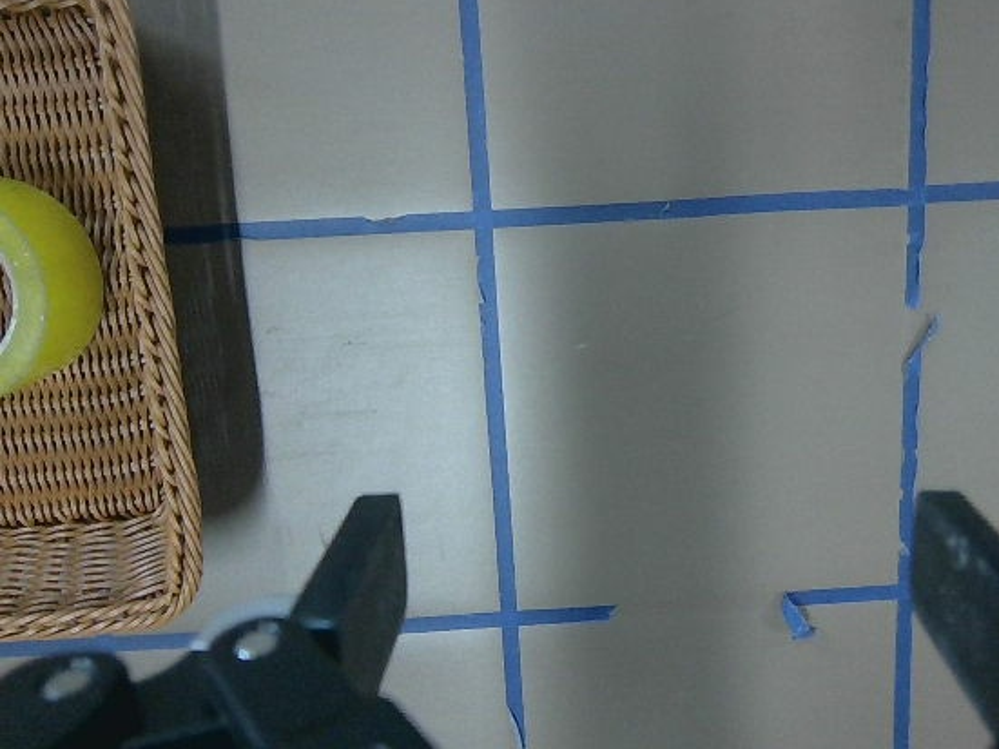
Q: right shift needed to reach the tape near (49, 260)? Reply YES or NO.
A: NO
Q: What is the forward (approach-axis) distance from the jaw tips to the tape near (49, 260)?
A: Approx. 25.2 cm.
